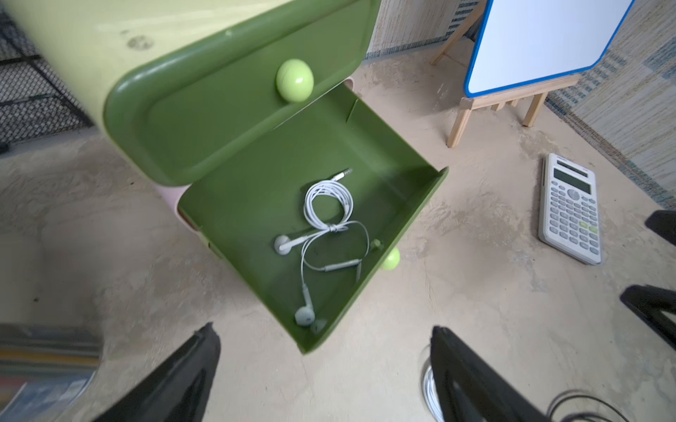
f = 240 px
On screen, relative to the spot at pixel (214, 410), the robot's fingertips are higher.
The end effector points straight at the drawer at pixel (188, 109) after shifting 6.5 centimetres left and 7.5 centimetres up.
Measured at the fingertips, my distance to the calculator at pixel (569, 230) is 42.5 centimetres.
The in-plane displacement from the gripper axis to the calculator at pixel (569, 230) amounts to 34.8 centimetres right and 9.6 centimetres down.
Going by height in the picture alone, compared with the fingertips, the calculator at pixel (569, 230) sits higher.
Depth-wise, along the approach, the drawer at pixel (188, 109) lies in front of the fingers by 5.7 centimetres.
